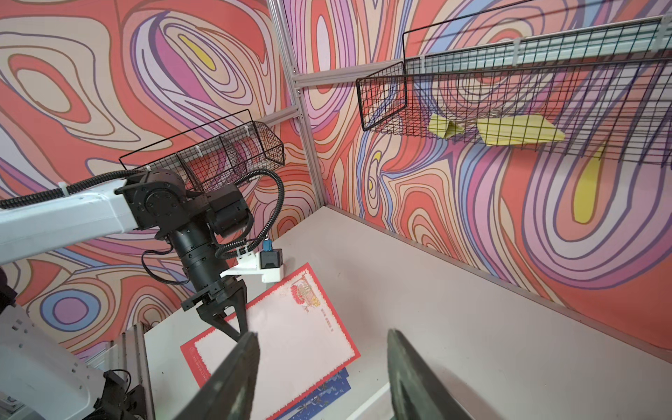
From the viewpoint of this photo, pixel 299,111 is 833mm away.
In this image, the depth of pixel 383,251 is roughly 720mm.
By my estimate, pixel 524,276 is 550mm from the camera.
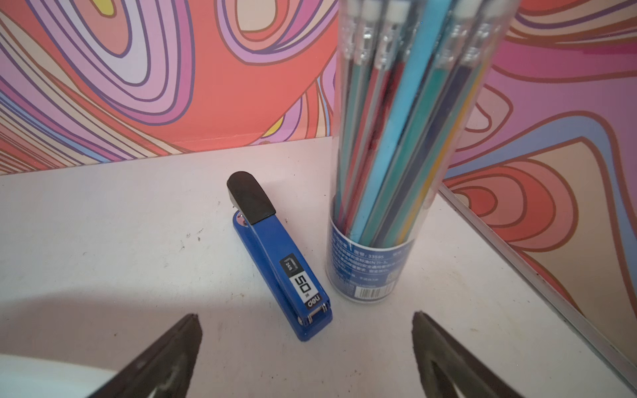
From the viewpoint of this photo, pixel 58,252 is 239mm away.
In this image, the depth of pixel 539,191 is roughly 246mm.
By my estimate, pixel 198,268 is 226mm from the camera.
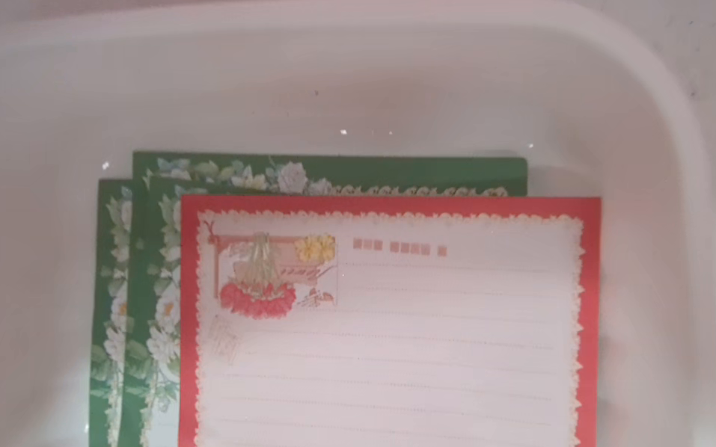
From the viewpoint of this photo, pixel 327,415 is 218mm away.
In this image, the depth of pixel 514,100 is roughly 196mm.
By my estimate, pixel 45,368 is 221mm from the camera.
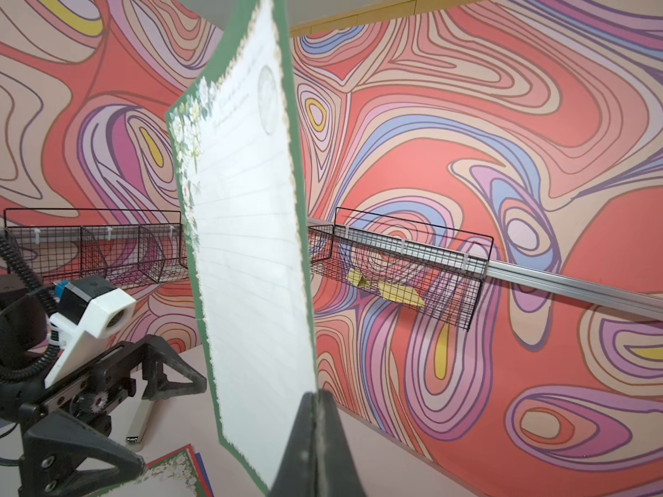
From the viewpoint of this photo, pixel 433,298 is 665mm away.
In this image, the depth of pixel 47,262 is roughly 580mm.
By my estimate, pixel 154,29 is 673mm from the camera.
